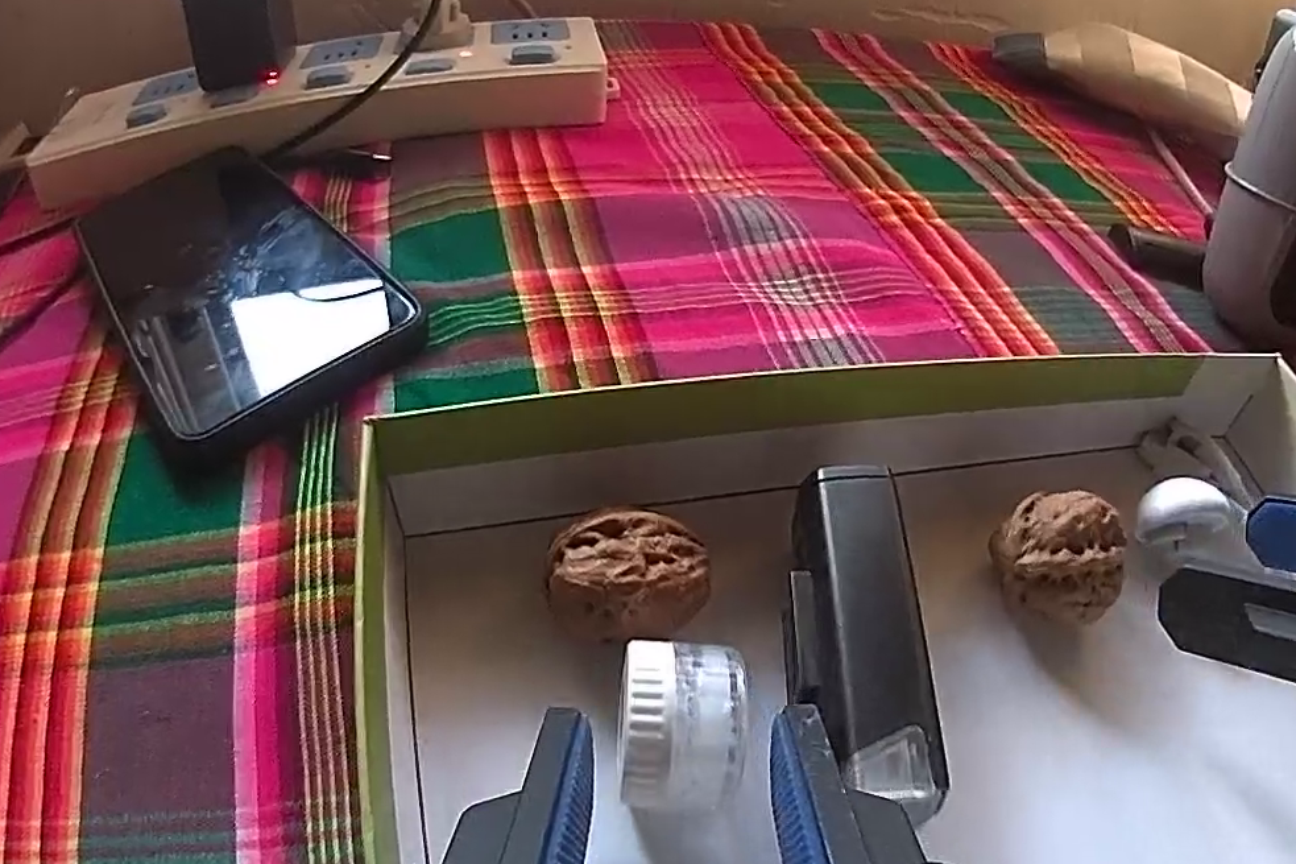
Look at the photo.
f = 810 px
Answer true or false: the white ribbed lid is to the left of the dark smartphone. False
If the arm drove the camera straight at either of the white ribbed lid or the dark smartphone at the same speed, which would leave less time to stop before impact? The white ribbed lid
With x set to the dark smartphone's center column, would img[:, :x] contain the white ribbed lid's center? No
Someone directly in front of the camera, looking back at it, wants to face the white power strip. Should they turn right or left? Right
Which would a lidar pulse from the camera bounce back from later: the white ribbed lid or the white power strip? The white power strip
